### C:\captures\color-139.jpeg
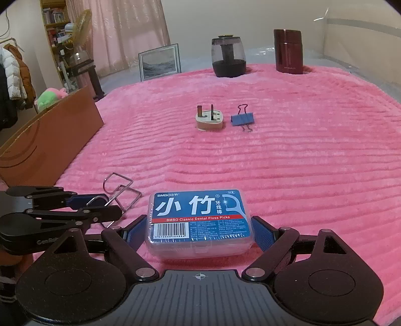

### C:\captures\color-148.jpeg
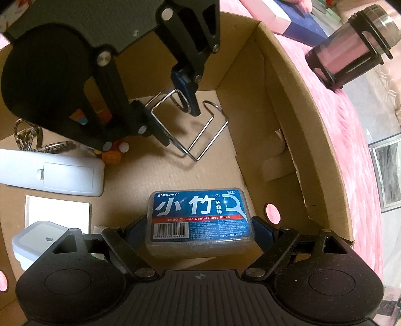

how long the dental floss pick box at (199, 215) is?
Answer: about 6.7 centimetres
